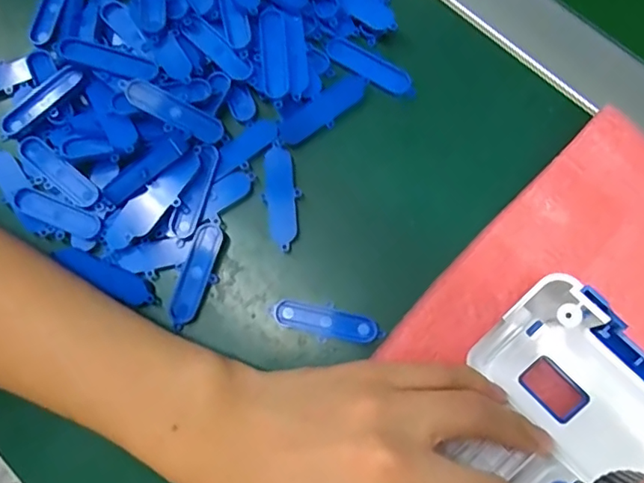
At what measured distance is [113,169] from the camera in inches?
11.47

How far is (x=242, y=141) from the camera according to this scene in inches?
11.61

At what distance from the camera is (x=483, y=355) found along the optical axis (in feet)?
0.838

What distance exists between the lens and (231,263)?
288 mm

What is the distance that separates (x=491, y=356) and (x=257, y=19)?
0.216 meters

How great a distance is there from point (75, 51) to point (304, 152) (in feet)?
0.447

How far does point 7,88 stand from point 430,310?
273 millimetres

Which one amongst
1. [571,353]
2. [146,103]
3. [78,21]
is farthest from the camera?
[78,21]

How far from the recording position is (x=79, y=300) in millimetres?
249

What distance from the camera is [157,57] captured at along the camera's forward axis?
296mm

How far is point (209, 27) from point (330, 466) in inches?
9.36

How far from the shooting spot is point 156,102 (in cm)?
28.6

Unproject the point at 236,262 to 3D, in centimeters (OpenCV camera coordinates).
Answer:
(-4.6, 1.1, 28.7)

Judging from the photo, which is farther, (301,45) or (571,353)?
(301,45)

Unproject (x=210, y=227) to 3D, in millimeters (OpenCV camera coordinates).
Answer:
(-59, -7, 285)

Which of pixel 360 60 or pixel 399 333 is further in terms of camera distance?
pixel 360 60

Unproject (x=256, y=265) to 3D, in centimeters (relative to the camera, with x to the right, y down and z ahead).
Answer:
(-3.5, 1.3, 28.6)

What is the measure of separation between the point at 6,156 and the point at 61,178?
3.8 cm

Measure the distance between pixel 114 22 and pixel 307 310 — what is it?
0.661 feet

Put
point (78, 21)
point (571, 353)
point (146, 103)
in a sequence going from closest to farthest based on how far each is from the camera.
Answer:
1. point (571, 353)
2. point (146, 103)
3. point (78, 21)

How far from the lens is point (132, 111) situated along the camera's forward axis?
0.282m

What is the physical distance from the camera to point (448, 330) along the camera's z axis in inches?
10.28

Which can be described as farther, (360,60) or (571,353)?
(360,60)
